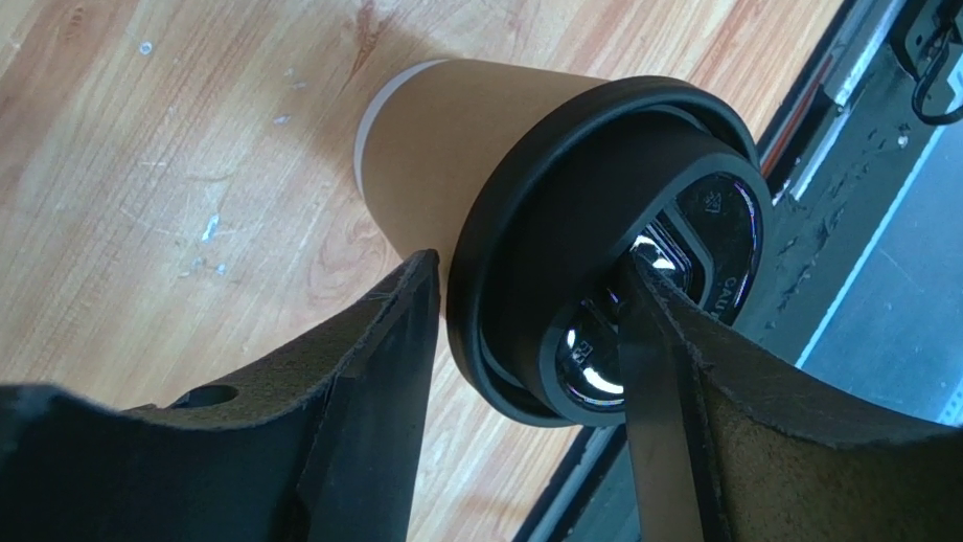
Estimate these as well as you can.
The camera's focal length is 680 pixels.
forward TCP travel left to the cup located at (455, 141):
30mm.
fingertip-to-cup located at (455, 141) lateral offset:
Left by 17mm.
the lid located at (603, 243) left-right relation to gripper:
Right.
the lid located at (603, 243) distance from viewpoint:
131mm.
